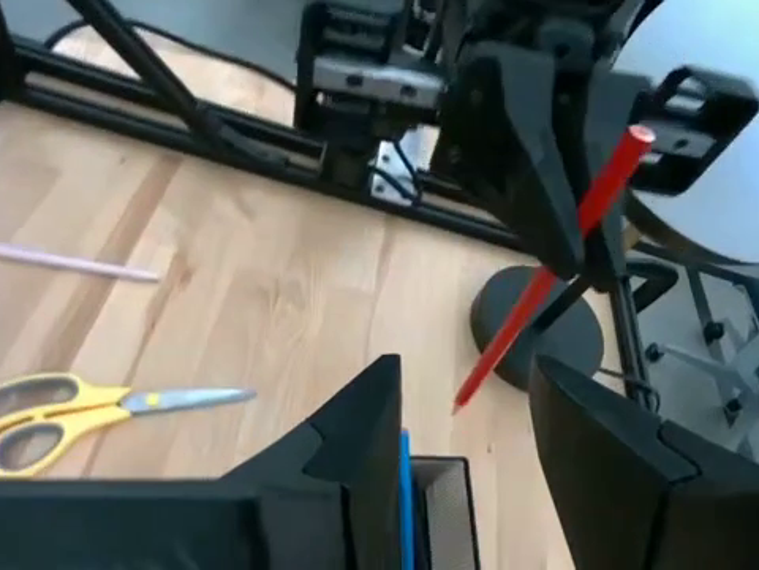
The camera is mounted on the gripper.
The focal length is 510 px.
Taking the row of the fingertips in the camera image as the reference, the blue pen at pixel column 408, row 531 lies below it.
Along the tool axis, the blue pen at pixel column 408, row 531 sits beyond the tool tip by 6.6 inches.
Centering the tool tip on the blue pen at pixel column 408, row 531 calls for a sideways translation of 0.5 inches left.
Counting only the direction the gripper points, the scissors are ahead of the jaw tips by 8.9 inches.
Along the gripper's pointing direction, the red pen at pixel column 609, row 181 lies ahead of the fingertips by 2.1 inches.
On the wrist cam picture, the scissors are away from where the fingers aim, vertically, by 6.4 inches down.
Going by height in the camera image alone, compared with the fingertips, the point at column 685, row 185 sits higher.
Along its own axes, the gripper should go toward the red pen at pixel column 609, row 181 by 1.8 inches right and 1.3 inches up.
